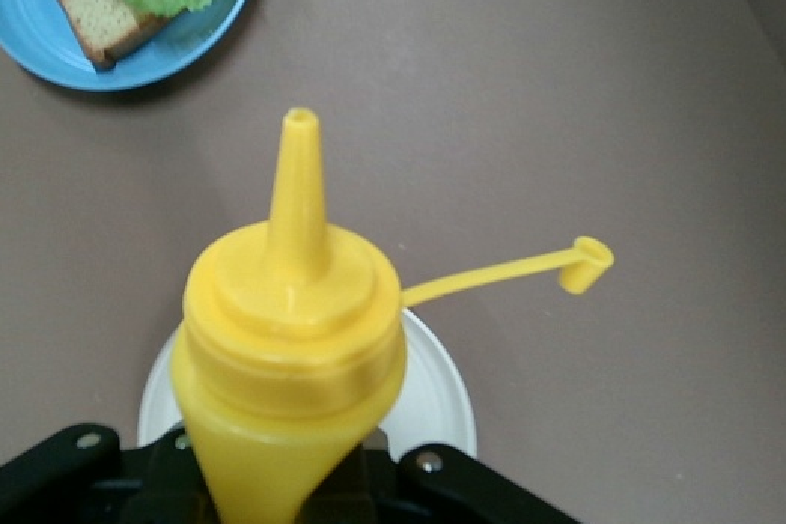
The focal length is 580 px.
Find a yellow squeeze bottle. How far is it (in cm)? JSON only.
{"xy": [291, 350], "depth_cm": 9.5}
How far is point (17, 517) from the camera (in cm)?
9.3
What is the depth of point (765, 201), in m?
0.352
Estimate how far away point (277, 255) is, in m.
0.101
